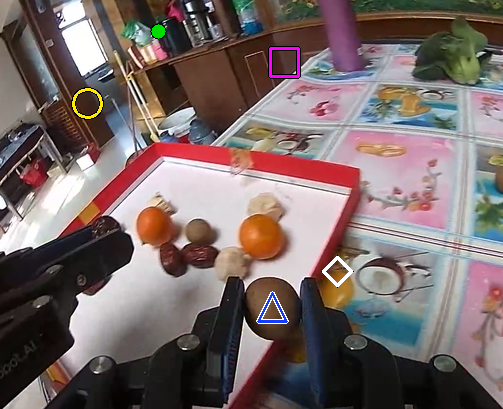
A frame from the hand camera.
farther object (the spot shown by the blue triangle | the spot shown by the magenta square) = spot shown by the magenta square
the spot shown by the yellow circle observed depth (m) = 3.08
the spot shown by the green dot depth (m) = 1.43
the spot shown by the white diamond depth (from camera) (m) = 0.20
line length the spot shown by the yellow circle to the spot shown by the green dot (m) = 2.22
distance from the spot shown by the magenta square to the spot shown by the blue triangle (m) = 1.52
